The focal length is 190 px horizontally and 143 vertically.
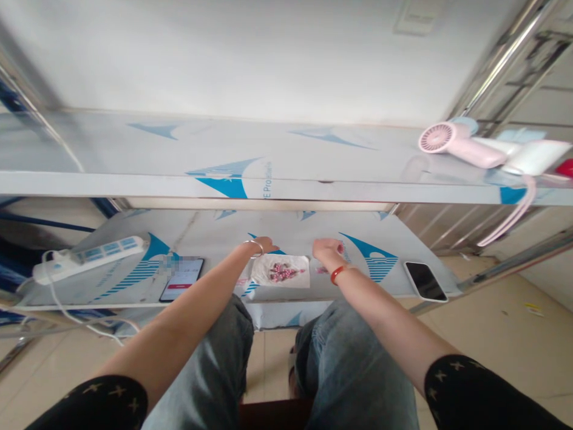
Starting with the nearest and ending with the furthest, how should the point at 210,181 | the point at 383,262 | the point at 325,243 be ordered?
the point at 210,181, the point at 325,243, the point at 383,262

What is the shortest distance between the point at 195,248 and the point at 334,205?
0.633 meters

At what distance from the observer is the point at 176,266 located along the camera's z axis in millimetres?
569

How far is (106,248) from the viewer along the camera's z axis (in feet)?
1.891

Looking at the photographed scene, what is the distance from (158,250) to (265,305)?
0.587m

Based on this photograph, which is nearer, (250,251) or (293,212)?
(250,251)

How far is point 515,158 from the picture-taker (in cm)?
27.5

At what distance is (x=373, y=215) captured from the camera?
2.893 ft

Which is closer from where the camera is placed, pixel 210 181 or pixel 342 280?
pixel 210 181

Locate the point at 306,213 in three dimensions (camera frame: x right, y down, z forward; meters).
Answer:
(0.090, -0.007, 0.860)

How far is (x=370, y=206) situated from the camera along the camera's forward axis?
0.909 meters

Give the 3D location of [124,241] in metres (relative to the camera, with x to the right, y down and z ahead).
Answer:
(-0.515, 0.111, 0.618)

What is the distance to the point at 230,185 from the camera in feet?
0.675

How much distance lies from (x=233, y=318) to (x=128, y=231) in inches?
24.60

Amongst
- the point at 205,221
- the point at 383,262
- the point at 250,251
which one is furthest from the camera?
the point at 205,221

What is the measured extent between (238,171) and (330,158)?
0.627 ft

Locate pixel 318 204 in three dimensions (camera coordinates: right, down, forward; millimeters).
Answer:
(154, -65, 923)

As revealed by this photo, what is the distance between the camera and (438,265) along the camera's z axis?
2.060 feet

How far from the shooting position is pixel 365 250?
0.675 metres

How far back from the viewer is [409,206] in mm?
921

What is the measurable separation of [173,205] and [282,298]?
0.655 m

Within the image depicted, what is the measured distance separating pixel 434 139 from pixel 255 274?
58.2cm

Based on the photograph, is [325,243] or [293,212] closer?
[325,243]
